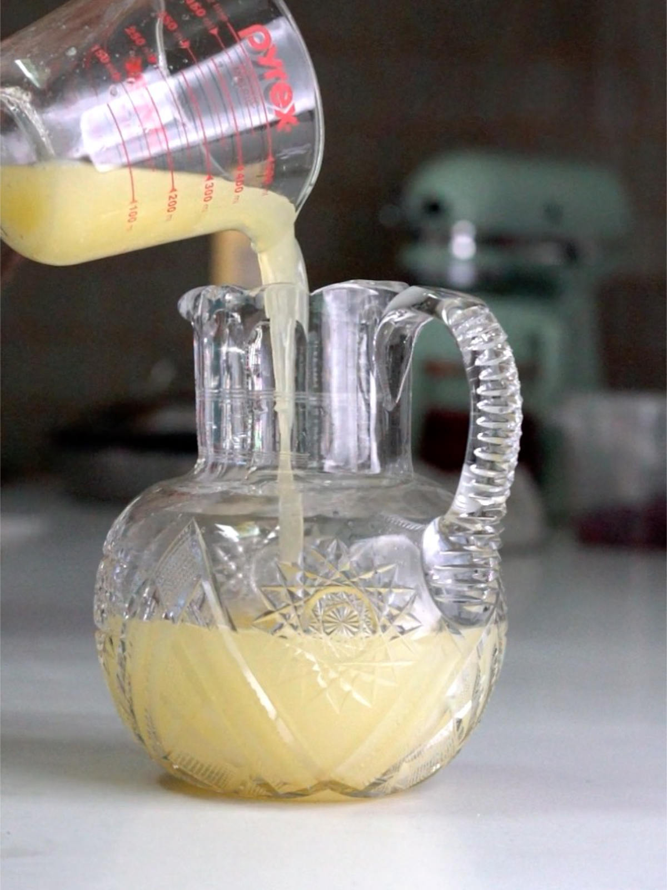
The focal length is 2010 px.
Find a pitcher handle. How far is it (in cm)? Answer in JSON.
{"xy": [484, 458], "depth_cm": 91.3}
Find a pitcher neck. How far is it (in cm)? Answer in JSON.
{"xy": [309, 390], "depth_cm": 95.4}
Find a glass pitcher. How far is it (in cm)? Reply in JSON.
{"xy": [348, 563], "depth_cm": 91.9}
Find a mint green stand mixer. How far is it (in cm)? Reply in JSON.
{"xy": [516, 273], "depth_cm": 158.8}
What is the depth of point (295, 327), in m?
0.954
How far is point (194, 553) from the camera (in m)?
0.929
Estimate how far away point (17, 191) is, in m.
0.902
